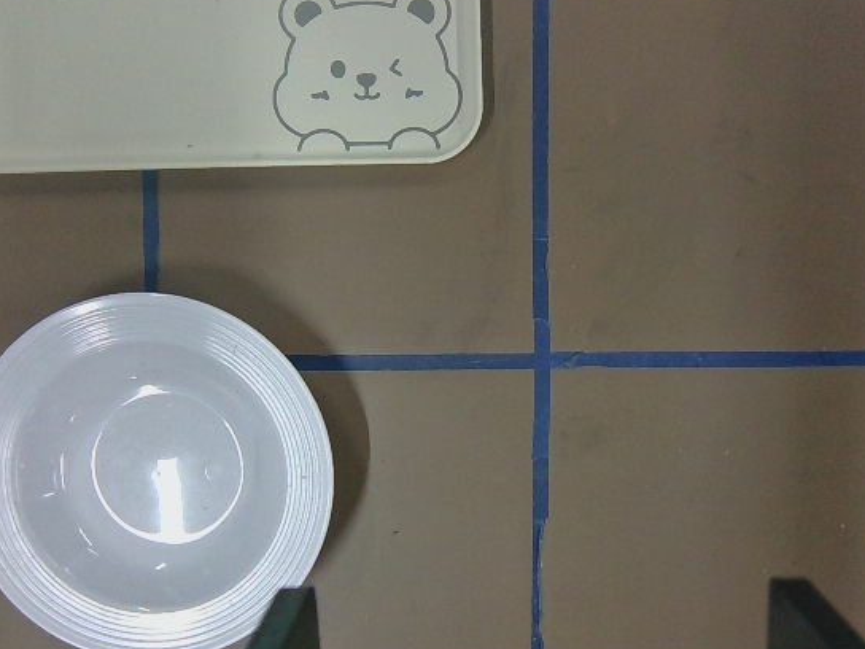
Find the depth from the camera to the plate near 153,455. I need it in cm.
47.0
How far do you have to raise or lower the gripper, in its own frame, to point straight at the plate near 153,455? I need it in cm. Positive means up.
-5.5
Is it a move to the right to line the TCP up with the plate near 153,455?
no
